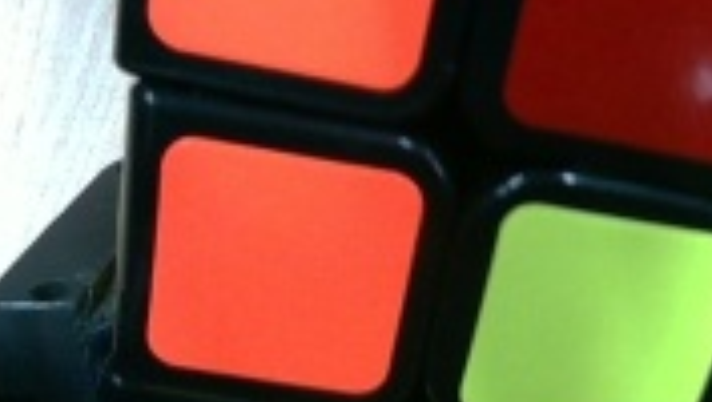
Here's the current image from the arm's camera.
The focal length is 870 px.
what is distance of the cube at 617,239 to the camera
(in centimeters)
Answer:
Approx. 4.4 cm
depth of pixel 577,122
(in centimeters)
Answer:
Approx. 4.2 cm
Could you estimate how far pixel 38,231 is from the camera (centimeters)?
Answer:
Approx. 11.8 cm
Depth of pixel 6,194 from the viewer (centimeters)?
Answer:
Approx. 12.0 cm
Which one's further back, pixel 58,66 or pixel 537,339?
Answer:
Pixel 58,66
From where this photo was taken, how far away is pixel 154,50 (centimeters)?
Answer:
Approx. 4.4 cm
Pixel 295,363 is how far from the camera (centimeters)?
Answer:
Approx. 5.0 cm
